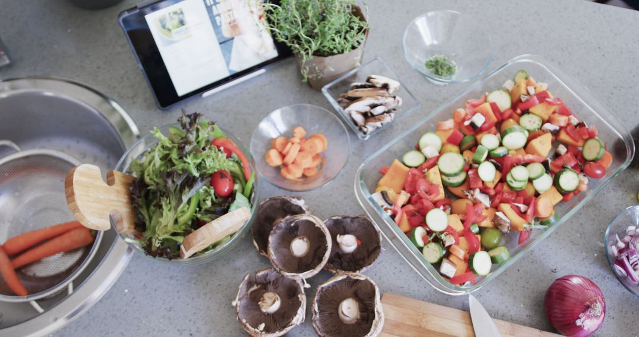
* **the glass bowl with carrot slices at (x=300, y=147) depth (from camera):** 34.1 inches
* **the terracotta plant pot at (x=333, y=62) z distance from camera:** 34.4 inches
* **distance camera to the glass baking dish at (x=445, y=112):** 35.6 inches
* **the spot at pixel (x=590, y=59) distance to camera:** 38.9 inches
* **the spot at pixel (x=532, y=19)-the spot at pixel (x=342, y=256) closer to camera:** The spot at pixel (x=342, y=256)
